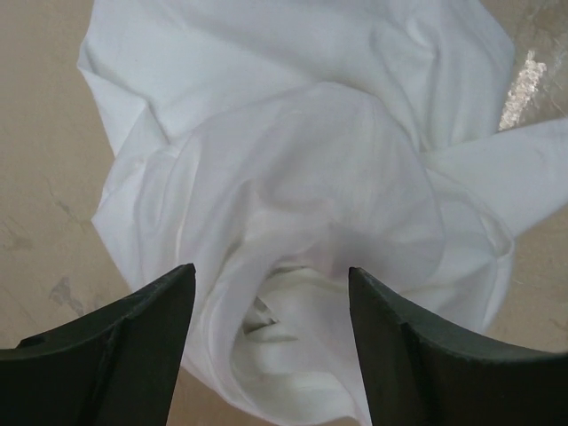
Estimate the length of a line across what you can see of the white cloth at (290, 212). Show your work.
True span ~ 32.3 cm
Opposite edges: (97, 212), (550, 212)
Span in the image = 550 - 97 = 453 px
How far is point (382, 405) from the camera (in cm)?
9.5
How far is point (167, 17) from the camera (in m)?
0.249
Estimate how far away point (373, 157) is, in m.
0.190
